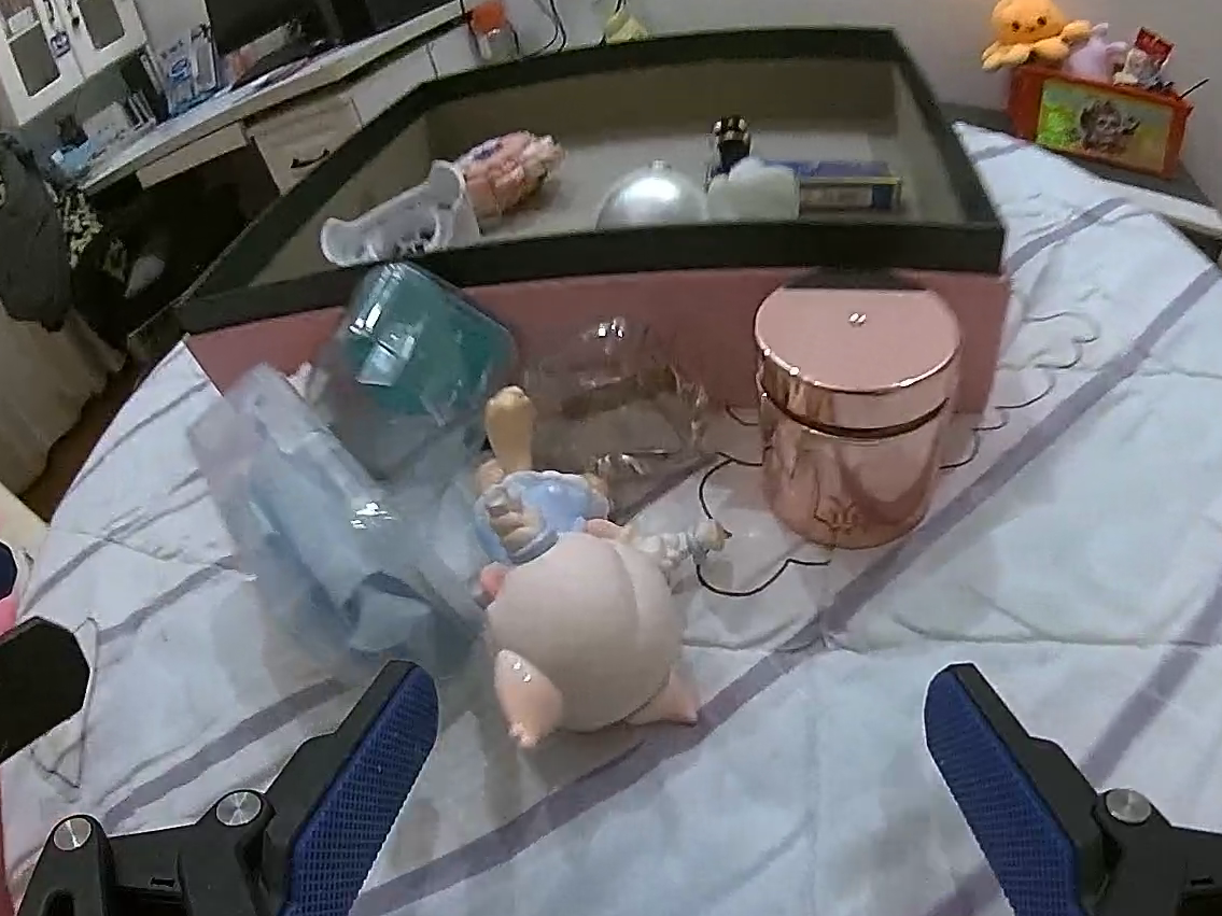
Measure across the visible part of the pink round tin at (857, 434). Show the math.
Actual span ≈ 6.3 cm
Edges: (857, 278), (857, 547)
Apparent span = 547 - 278 = 269 px
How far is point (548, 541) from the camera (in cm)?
12.6
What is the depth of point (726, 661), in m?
0.143
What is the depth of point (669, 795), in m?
0.125
